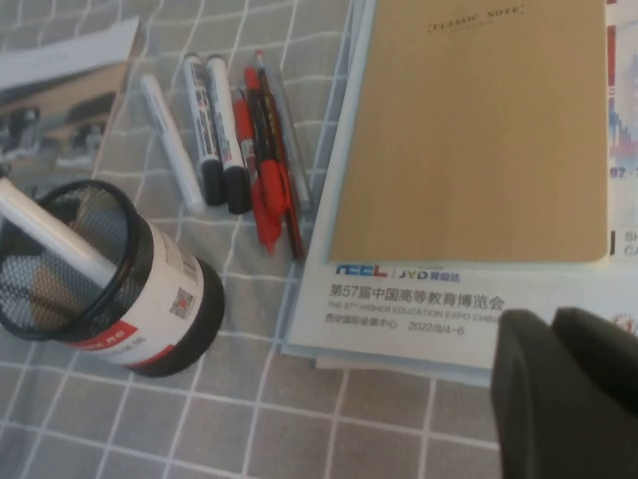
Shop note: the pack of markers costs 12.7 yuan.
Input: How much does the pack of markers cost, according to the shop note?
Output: The pack of markers costs 12.7 yuan.
Input: Measure the straight-line distance from the white marker @ (50,239) to the expo catalogues @ (399,304). Report lengths in millimeters. Number only.
Output: 189
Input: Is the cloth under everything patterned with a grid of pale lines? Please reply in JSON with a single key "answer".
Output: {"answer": "yes"}
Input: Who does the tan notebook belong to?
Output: Can't tell from the photo.
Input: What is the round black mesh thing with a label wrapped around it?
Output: A pen holder
Input: How far back from the lens is the expo catalogues @ (399,304), in millimeters? Number only.
Output: 322
Input: When you look at this picture and think about how far things are from the camera, which would you say is nearer, point (443,454) or point (425,105)?
Output: point (443,454)
